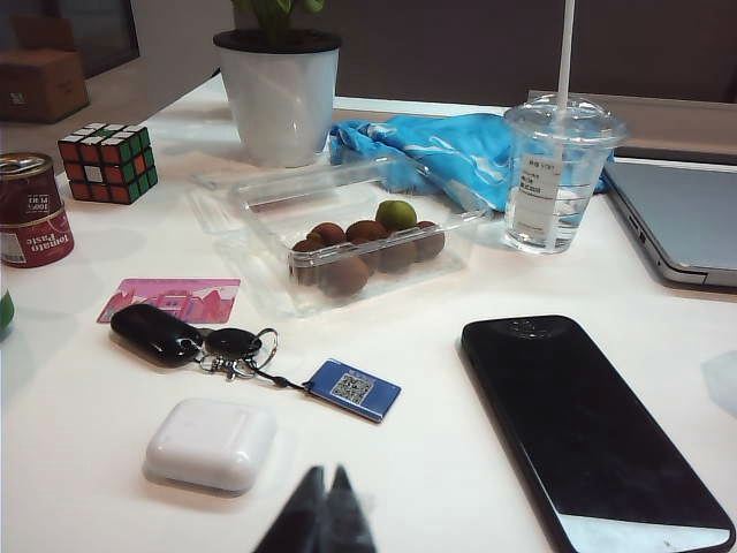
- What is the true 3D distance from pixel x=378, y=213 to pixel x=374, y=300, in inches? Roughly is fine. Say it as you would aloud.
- four inches
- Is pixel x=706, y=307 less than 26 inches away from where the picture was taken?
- yes
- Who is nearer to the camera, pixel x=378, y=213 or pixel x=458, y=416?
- pixel x=458, y=416
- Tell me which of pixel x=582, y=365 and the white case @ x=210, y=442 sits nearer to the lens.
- the white case @ x=210, y=442
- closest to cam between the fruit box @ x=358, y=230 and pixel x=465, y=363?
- pixel x=465, y=363
